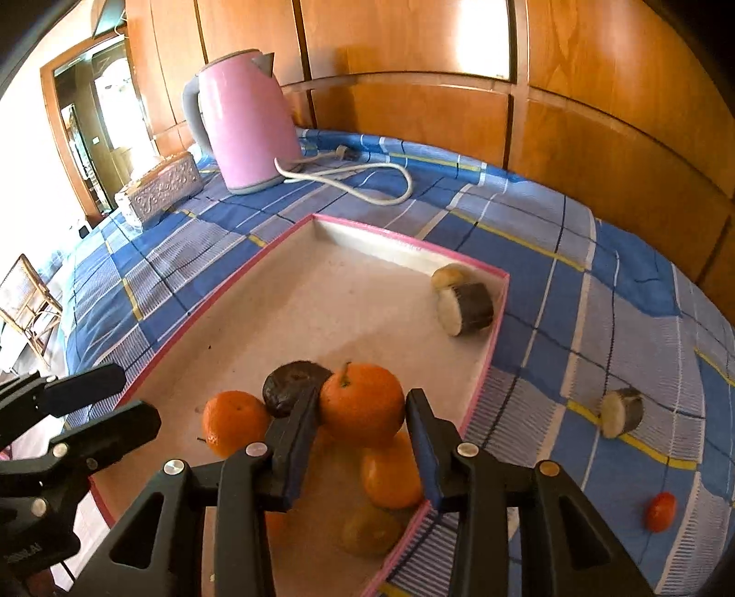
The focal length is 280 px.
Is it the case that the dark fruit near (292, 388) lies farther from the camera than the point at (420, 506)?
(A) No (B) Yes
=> (B)
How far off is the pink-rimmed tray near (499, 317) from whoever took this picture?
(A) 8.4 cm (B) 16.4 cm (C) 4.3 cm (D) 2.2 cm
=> (B)
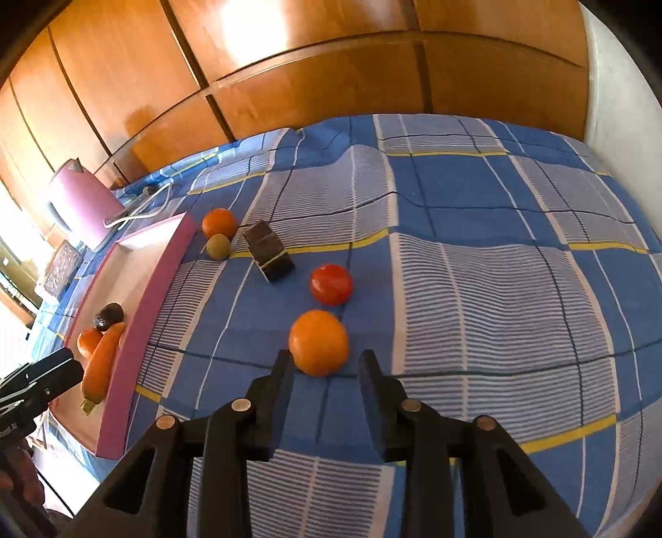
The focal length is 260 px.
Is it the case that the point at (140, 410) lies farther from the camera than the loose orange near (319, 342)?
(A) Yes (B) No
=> (A)
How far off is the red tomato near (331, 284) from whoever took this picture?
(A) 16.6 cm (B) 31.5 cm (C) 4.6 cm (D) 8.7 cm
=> (A)
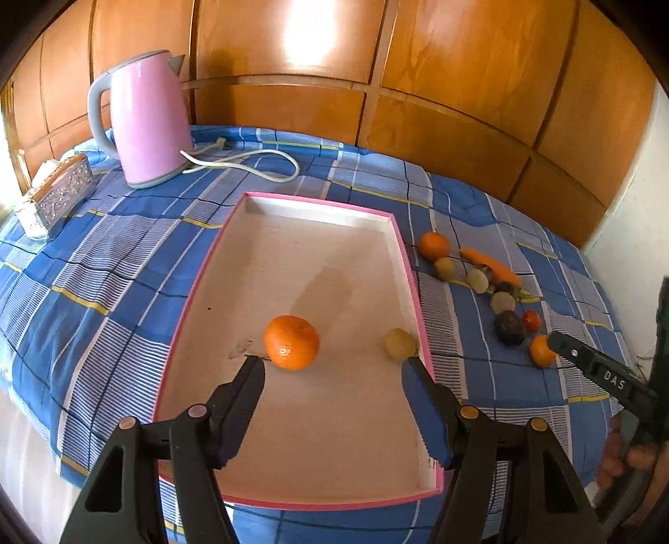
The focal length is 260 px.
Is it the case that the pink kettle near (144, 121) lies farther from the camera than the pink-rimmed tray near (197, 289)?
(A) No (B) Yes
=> (B)
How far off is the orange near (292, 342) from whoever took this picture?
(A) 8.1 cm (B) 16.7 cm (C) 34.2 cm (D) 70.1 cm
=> (B)
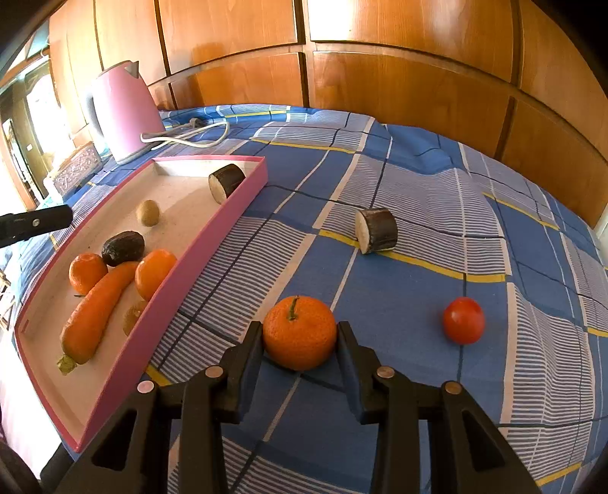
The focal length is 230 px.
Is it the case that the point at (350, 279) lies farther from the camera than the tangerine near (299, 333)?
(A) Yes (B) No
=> (A)
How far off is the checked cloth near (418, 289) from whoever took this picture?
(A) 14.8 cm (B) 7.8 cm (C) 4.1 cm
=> (A)
